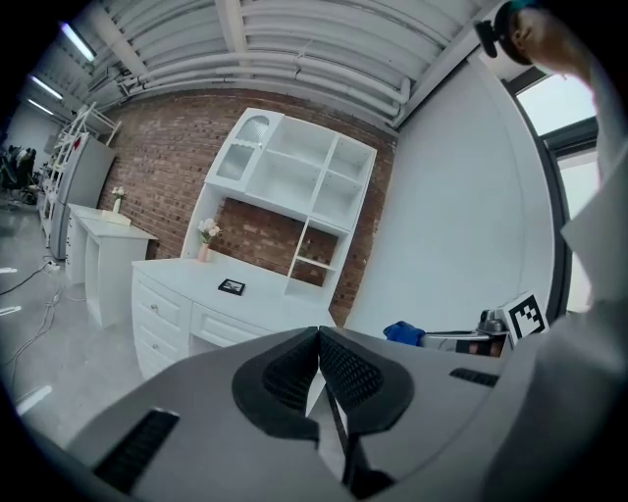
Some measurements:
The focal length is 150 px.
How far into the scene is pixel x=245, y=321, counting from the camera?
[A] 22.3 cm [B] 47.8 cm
[B] 47.8 cm
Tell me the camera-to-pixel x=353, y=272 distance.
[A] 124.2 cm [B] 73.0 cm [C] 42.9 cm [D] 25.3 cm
[A] 124.2 cm
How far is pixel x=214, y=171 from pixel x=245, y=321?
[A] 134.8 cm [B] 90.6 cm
[B] 90.6 cm
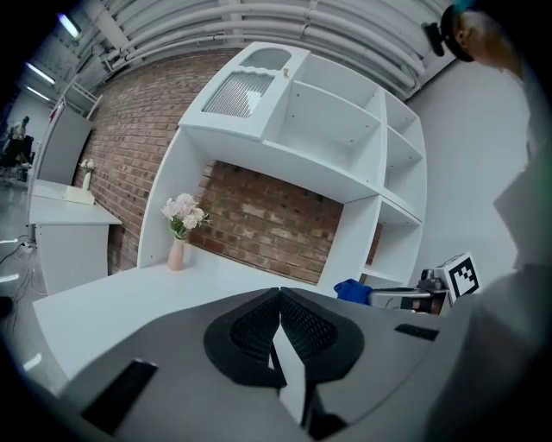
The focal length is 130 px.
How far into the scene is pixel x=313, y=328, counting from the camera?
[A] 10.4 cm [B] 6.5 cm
[B] 6.5 cm
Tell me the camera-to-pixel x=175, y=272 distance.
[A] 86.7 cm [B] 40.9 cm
[B] 40.9 cm
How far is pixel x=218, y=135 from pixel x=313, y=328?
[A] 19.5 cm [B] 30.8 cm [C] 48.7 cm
[C] 48.7 cm
